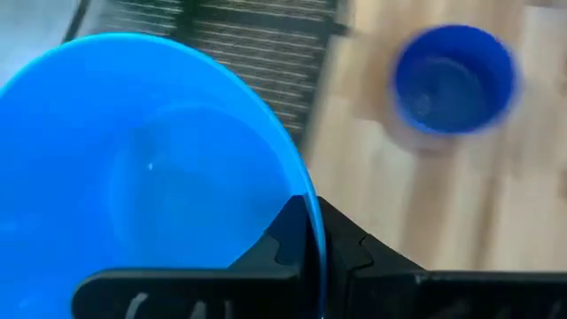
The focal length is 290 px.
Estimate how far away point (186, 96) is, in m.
0.124
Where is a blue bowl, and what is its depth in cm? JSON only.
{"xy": [455, 71], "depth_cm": 31.9}
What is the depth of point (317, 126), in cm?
34.0
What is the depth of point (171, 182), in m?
0.143
